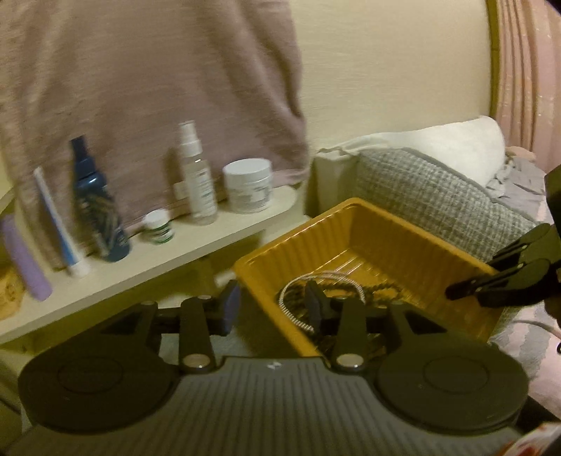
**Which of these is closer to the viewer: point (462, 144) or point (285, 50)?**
Point (285, 50)

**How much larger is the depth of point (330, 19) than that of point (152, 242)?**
3.8 in

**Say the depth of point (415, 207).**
13.3 in

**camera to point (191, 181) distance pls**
11.8 in

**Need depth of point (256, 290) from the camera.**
11.0 in

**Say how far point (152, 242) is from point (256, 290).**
5.8 in

